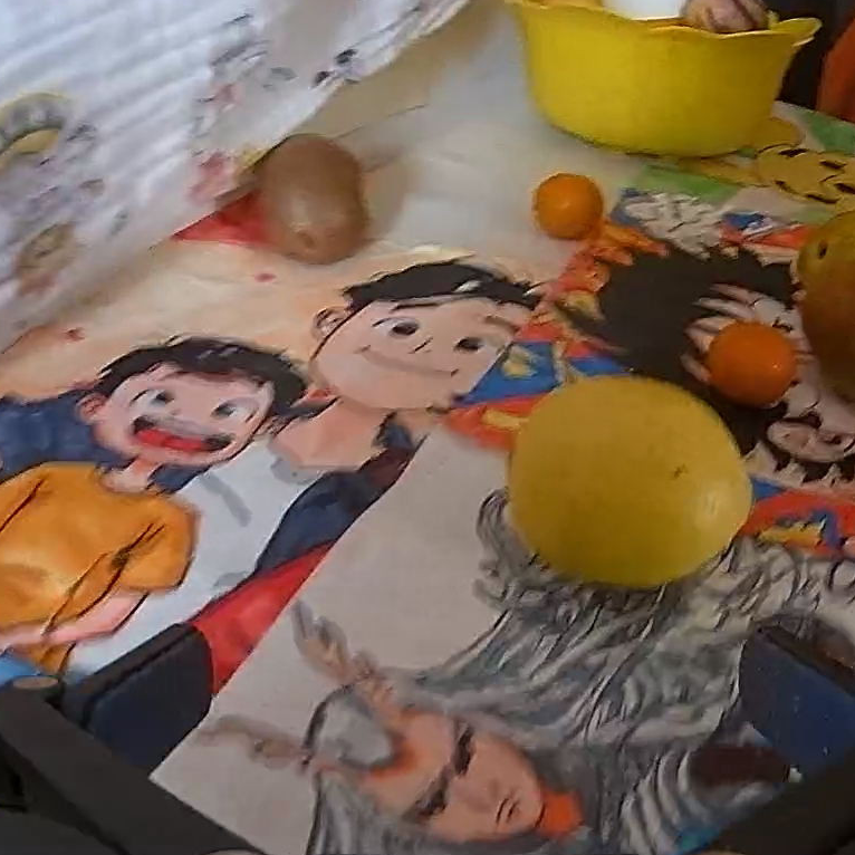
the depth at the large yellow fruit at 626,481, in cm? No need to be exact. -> 19 cm
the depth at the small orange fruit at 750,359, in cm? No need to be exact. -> 28 cm
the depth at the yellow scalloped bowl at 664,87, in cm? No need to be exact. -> 45 cm
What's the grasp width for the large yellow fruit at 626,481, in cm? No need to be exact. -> 6 cm
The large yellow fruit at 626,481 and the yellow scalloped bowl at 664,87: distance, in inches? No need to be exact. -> 14 in
